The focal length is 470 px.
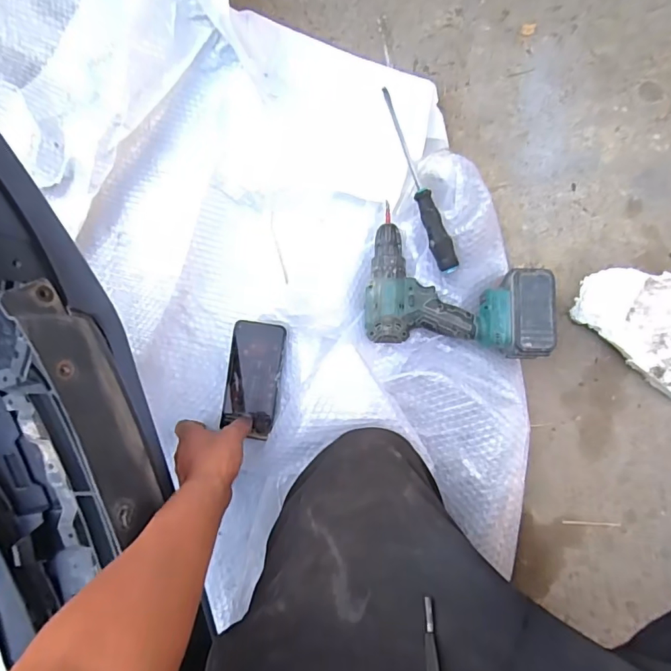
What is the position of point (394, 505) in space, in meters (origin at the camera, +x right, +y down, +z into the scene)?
(0.061, 0.174, 0.485)

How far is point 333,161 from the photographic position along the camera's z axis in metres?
0.702

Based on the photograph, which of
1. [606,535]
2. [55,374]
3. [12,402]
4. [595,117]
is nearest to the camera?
[55,374]

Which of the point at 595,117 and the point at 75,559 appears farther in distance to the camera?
the point at 595,117

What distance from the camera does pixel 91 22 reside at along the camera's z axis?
737 millimetres

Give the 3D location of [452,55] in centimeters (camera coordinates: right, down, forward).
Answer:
(17.7, -42.3, 71.8)

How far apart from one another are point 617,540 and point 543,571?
4.16 inches

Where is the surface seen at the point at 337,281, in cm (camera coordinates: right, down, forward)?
(0.2, -7.8, 68.3)

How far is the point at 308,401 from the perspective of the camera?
0.616 metres

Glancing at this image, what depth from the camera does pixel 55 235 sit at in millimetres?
459

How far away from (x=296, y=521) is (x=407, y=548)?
132mm

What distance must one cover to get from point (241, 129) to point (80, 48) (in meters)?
0.295

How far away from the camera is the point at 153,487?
0.495m

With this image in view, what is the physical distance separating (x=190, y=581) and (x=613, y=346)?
0.591 metres

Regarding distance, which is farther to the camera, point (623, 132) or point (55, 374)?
point (623, 132)

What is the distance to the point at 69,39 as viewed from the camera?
74.5 cm

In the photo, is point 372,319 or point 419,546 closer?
point 419,546

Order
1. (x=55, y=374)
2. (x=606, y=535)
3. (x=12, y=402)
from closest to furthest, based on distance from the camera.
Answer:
(x=55, y=374), (x=12, y=402), (x=606, y=535)

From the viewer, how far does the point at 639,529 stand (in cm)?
63.3

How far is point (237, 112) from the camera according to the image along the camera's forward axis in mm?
702

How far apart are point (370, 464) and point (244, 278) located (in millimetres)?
326

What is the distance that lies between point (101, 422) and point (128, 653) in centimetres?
21.2

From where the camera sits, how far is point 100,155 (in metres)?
0.684
